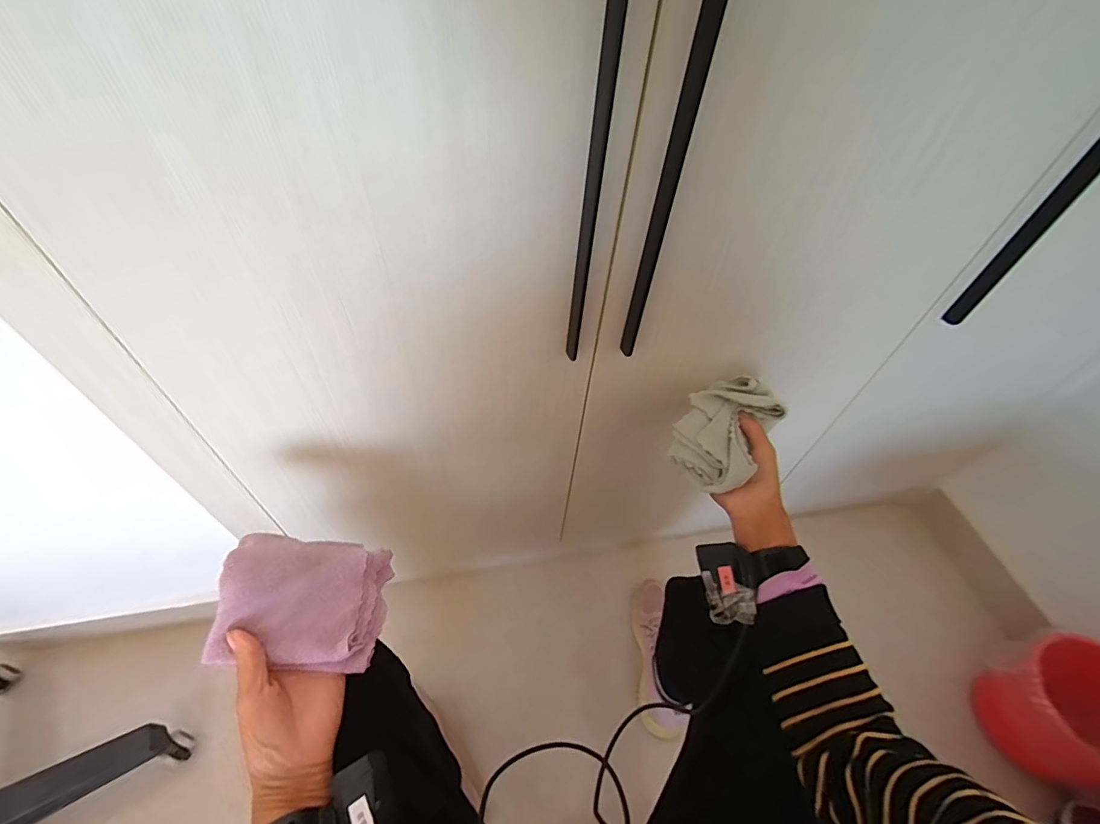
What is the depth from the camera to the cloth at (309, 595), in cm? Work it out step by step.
Edge pixels: (216, 609), (387, 608)
Real size parallel to the image plane ≈ 15.3 cm
Apparent size = sqrt((387 - 216)^2 + (609 - 608)^2) = 171 px
Focal length ≈ 470 px
Distance from the camera = focal length * real size / apparent size = 470 * 15.3 / 171 = 42.1 cm
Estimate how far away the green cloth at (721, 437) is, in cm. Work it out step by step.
Edge pixels: (752, 377), (695, 485)
Real size parallel to the image plane ≈ 13.7 cm
Apparent size = sqrt((752 - 695)^2 + (485 - 377)^2) = 122 px
Distance from the camera = focal length * real size / apparent size = 470 * 13.7 / 122 = 52.8 cm
